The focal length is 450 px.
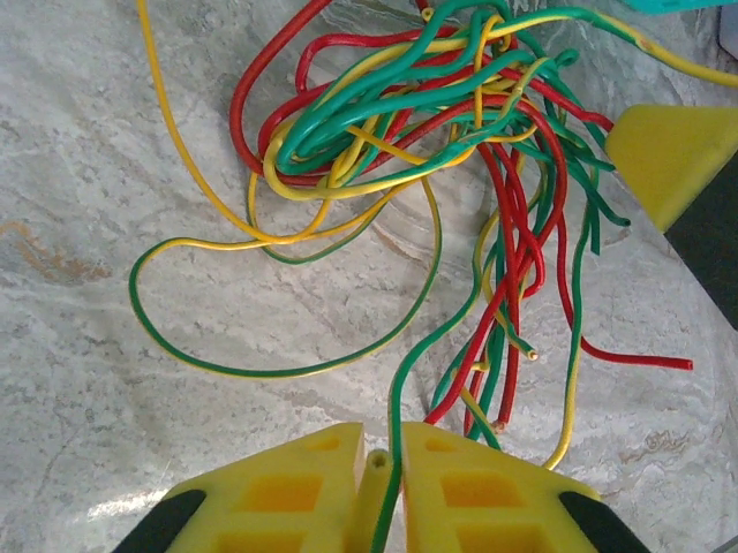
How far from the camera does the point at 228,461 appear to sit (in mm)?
124

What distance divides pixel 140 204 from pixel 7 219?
0.026 meters

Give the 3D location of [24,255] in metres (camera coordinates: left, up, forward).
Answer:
(0.077, 0.005, 0.099)

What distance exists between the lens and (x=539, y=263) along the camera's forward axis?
160 millimetres

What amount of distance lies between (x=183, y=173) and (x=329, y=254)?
4.6 cm

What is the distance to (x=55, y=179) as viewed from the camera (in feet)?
0.332

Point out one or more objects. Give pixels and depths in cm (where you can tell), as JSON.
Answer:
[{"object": "table", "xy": [103, 392], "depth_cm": 10.8}, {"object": "cables", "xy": [428, 104]}]

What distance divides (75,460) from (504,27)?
0.520ft

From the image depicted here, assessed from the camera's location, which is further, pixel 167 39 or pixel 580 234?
pixel 580 234

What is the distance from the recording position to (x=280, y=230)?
0.130 metres

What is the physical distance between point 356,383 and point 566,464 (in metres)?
0.124

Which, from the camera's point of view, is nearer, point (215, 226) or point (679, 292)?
point (215, 226)

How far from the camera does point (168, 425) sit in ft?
0.379

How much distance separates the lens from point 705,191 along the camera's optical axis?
11.4 centimetres

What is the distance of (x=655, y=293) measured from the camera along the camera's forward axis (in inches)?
9.69

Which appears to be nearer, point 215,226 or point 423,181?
point 215,226

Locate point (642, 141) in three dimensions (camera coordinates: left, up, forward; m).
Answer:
(-0.078, 0.039, 0.130)

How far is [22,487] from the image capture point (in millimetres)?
100
